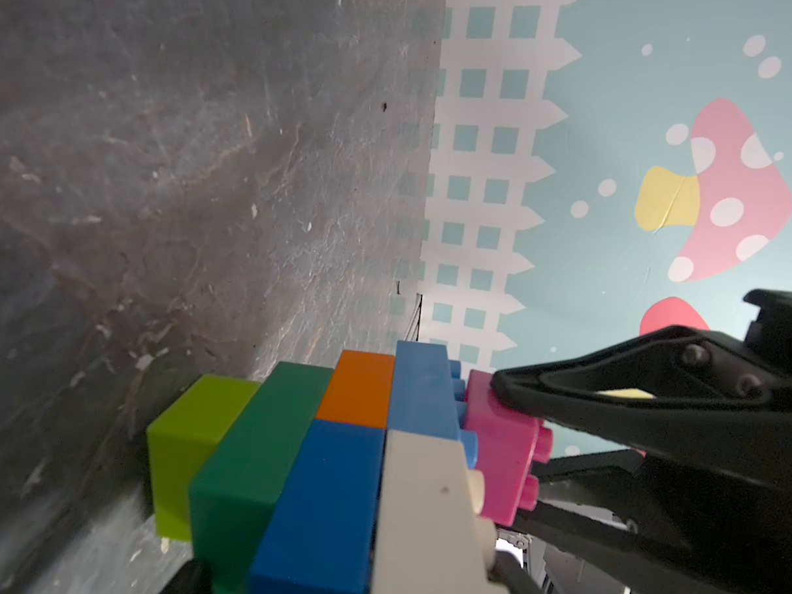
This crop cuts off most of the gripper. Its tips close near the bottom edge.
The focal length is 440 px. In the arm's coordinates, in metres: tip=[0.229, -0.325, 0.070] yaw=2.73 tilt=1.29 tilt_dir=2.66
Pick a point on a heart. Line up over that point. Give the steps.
Heart: pixel (291, 472)
Spot straight below the gripper: (241, 555)
Error right in the image: about 0.015 m
Error up in the image: about 0.011 m
Image right, in the arm's axes = (cos(yaw), sin(yaw)) = (cos(2.73), sin(2.73)) = (-0.916, 0.400)
Image up, in the arm's axes = (-sin(yaw), cos(yaw)) = (-0.400, -0.916)
Move = error right * image right + error up * image up = 0.015 * (-0.916, 0.400) + 0.011 * (-0.400, -0.916) = (-0.018, -0.004) m
Target = tip + move = (0.229, -0.325) + (-0.018, -0.004) = (0.211, -0.329) m
Length of the move = sqrt((-0.018)^2 + (-0.004)^2) = 0.018 m
Already lined up (within 0.02 m)? 0.018 < 0.02, so yes
